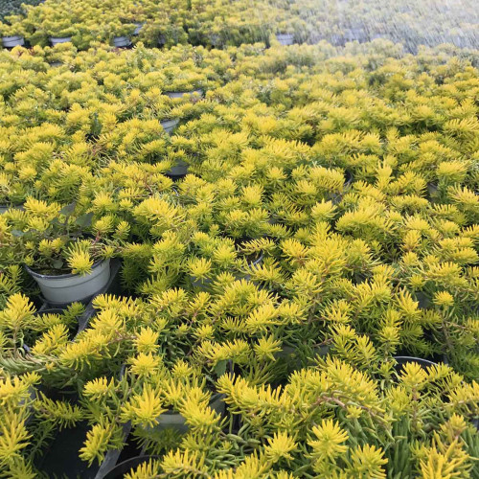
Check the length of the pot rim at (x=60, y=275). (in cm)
12.4 cm
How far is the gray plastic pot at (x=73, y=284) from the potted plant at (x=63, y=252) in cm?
5.8 cm
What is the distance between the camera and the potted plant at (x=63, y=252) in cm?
95.5 cm
